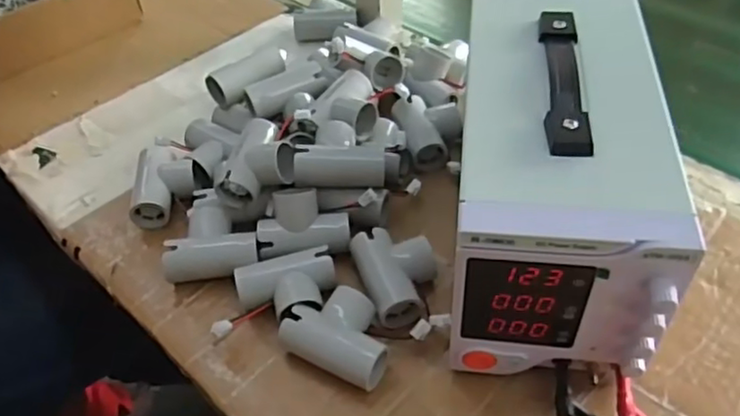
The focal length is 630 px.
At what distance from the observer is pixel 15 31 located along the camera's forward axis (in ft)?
2.45

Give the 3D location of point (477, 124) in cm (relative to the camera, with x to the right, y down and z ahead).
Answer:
(6.7, -5.2, 39.3)

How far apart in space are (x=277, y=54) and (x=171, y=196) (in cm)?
18.4

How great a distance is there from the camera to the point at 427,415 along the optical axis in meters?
0.42

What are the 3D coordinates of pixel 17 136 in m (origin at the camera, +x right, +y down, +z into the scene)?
(-0.372, -0.075, 0.668)

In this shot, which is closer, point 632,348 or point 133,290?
point 632,348

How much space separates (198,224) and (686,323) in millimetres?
383

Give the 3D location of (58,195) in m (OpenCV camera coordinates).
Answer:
(-0.293, -0.012, 0.595)

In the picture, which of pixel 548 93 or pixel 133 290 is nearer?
pixel 548 93

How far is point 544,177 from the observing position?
1.171ft

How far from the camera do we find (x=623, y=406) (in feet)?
1.31

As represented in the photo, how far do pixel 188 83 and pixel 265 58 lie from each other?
138mm

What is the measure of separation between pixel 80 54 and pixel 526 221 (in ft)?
2.15

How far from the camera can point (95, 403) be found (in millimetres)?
1128

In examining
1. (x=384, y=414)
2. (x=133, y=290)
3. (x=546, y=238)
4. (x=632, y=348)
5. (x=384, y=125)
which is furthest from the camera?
(x=384, y=125)

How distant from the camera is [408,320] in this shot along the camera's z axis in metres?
0.47

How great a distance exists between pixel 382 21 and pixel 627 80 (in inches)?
14.47

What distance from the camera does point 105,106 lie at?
69.8 cm

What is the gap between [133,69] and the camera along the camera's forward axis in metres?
0.75

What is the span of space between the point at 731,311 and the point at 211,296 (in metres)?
0.39

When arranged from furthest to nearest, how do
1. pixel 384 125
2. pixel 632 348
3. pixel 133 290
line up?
pixel 384 125, pixel 133 290, pixel 632 348

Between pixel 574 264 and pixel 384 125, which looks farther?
pixel 384 125

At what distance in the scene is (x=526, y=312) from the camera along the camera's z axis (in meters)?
0.38
